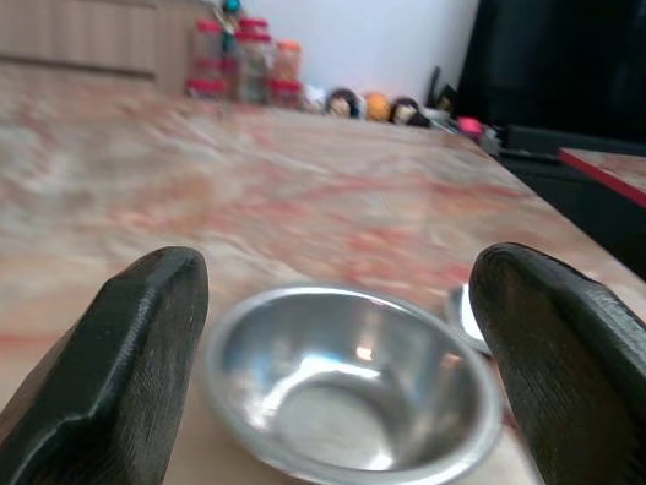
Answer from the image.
### 6 inches — is the bowl at (356, 385) closer than that to the camera? (Y/N)
N

### Would you say point (455, 420) is behind point (537, 261), depth-wise, from the camera's view? (Y/N)
Y

### Estimate depth: point (564, 299).
2.9 inches

### Say whether point (280, 219) sits closer to the lens than point (77, 235) does. (Y/N)
N

